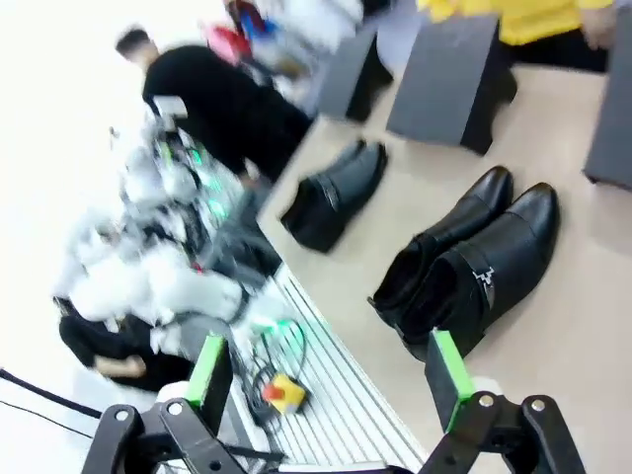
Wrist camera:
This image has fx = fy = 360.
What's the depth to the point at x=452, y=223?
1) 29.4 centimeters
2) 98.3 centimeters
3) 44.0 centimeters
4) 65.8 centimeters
3
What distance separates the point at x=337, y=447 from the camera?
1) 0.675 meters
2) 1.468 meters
1
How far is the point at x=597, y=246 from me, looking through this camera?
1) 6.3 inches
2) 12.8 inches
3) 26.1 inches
2
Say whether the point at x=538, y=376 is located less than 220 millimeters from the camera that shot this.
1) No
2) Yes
1
